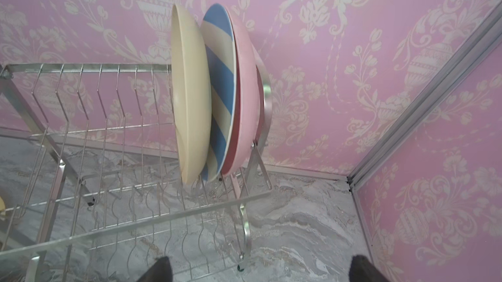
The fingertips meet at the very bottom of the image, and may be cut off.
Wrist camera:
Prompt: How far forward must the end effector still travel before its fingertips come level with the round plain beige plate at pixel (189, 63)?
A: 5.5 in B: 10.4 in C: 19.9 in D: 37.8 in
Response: A

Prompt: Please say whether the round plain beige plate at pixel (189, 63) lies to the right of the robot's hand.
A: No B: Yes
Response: A

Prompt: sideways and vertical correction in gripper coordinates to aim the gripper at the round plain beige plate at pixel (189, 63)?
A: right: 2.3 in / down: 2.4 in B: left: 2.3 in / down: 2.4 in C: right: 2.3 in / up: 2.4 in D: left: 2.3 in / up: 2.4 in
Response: D

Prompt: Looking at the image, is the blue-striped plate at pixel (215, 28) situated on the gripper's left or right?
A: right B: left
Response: B

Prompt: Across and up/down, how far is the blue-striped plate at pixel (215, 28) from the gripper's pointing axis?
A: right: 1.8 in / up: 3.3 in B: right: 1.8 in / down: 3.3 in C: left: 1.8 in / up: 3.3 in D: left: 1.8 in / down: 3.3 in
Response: C

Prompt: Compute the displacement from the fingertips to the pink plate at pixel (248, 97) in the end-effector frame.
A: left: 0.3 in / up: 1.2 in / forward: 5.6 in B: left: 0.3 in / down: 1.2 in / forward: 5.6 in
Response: A

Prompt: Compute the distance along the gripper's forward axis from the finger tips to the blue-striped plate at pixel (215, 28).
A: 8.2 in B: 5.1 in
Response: A

